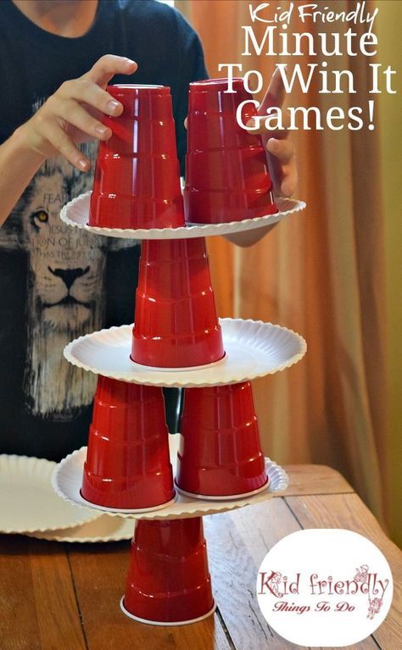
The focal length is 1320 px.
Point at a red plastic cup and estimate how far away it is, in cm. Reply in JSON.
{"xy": [223, 157], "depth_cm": 116.2}
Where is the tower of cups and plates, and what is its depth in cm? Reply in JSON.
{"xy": [175, 346], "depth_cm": 118.1}
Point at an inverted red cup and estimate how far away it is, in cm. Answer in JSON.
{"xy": [139, 163], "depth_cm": 114.0}
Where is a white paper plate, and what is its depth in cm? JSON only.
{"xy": [186, 232], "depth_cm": 111.1}
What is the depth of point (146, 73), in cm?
154.5
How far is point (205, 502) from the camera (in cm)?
119.1
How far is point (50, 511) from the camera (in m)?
1.418
